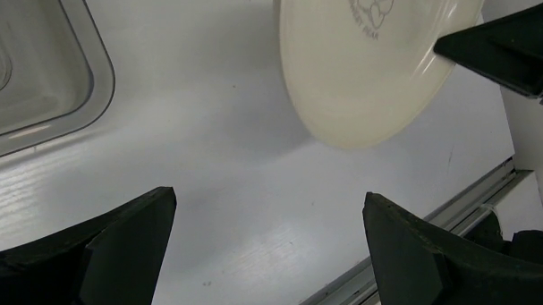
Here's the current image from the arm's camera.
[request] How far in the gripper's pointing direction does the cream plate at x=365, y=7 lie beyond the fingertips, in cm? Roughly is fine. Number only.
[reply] 14
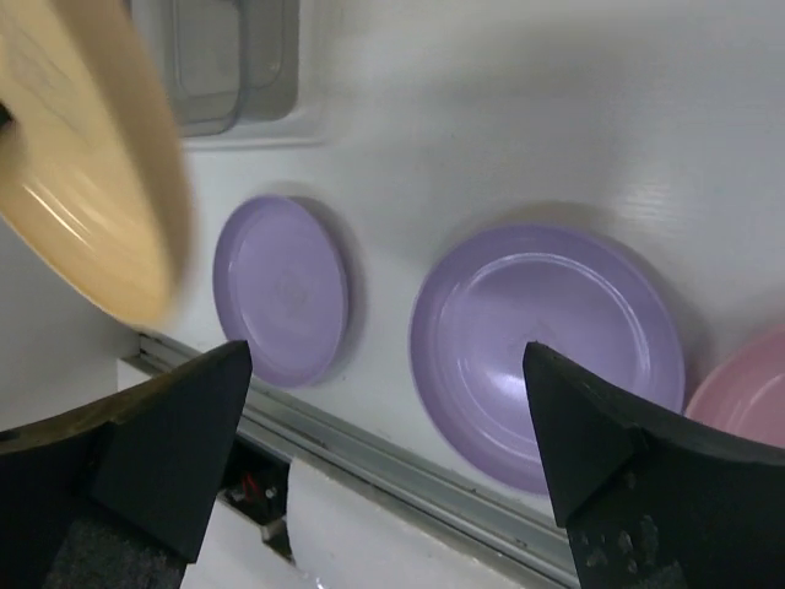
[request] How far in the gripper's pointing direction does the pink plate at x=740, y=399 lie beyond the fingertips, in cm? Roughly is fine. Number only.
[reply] 5
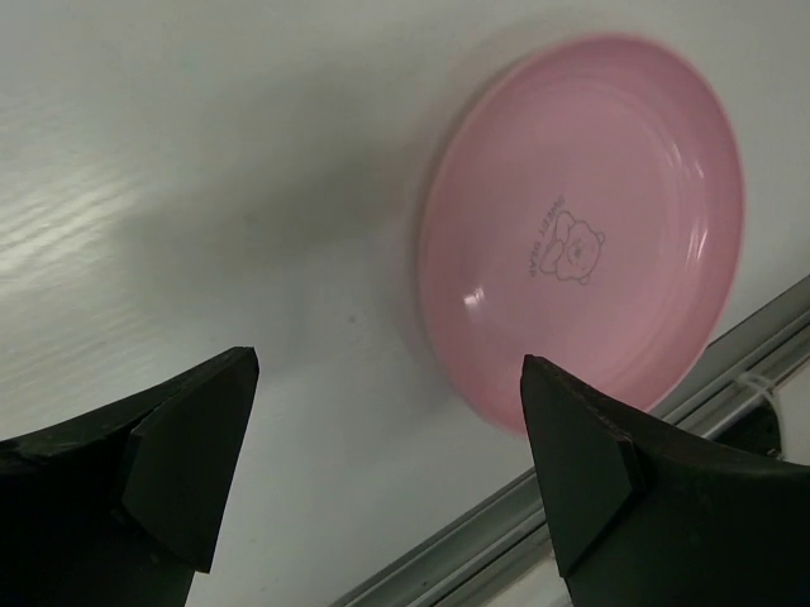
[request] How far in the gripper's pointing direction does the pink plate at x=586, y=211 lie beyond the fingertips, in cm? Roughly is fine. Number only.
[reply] 13
